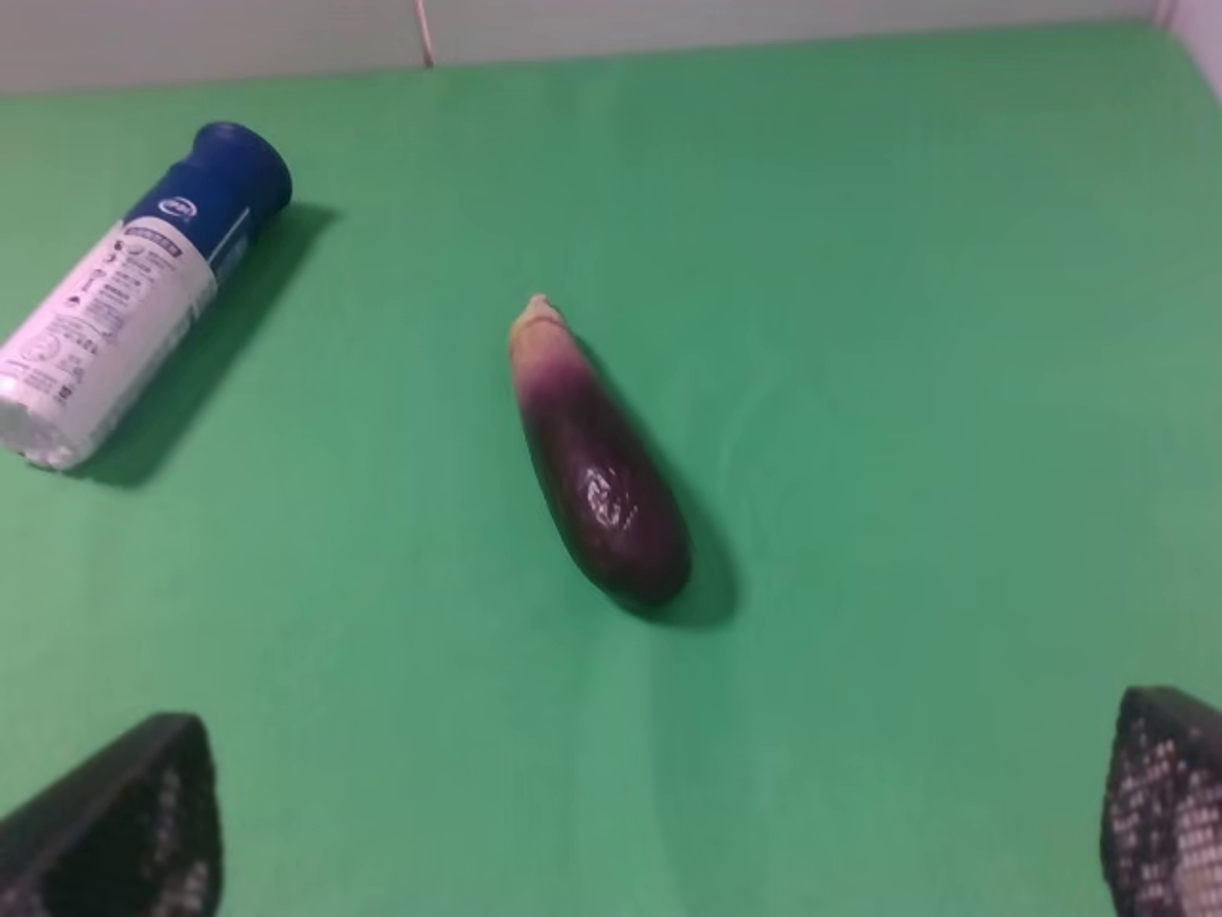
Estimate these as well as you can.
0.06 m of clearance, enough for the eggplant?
Yes

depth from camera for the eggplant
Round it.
It's about 0.40 m away.

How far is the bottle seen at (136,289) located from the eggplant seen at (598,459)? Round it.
That's roughly 0.20 m.

